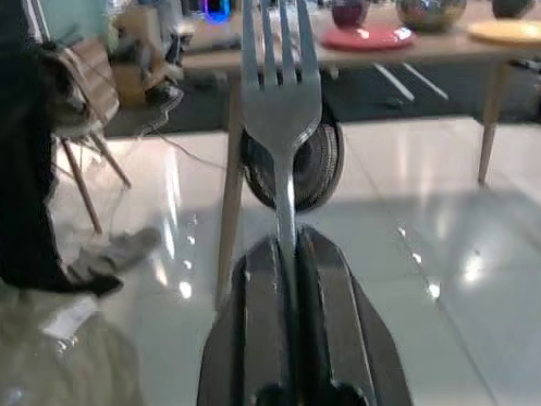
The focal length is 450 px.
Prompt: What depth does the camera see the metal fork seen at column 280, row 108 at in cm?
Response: 12.7cm

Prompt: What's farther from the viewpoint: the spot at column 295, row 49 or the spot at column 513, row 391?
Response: the spot at column 513, row 391

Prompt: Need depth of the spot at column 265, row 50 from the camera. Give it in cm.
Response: 13.2cm

